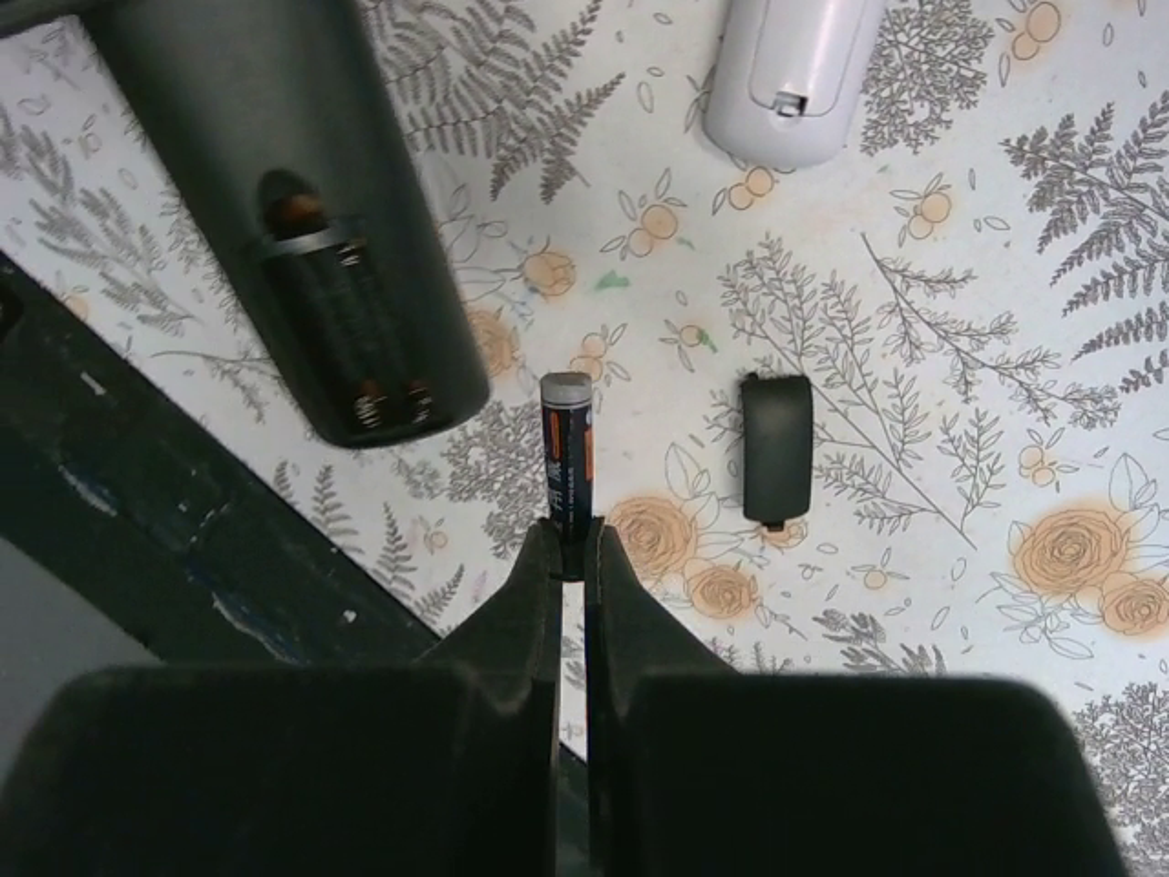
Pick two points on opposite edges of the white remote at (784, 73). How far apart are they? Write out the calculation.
Real size ≈ 4.4 cm
Endpoints: (718, 59), (858, 90)
Size in the image = √((858 - 718)² + (90 - 59)²) = 143 px
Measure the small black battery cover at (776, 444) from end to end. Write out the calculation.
Real size ≈ 6.0 cm
Endpoints: (776, 379), (776, 528)
Size in the image = 528 - 379 = 149 px
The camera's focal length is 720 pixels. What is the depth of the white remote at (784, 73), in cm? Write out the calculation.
Depth = focal length × real size / size in the image = 720 × 4.4 / 143 = 22.2 cm
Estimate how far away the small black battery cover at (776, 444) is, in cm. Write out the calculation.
Depth = focal length × real size / size in the image = 720 × 6.0 / 149 = 29.0 cm
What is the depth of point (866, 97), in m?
0.234
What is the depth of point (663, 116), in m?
0.241
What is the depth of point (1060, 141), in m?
0.233
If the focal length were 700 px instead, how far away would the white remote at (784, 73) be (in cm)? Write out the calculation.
Depth = focal length × real size / size in the image = 700 × 4.4 / 143 = 21.5 cm
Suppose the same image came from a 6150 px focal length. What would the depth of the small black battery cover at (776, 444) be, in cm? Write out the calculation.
Depth = focal length × real size / size in the image = 6150 × 6.0 / 149 = 247.7 cm
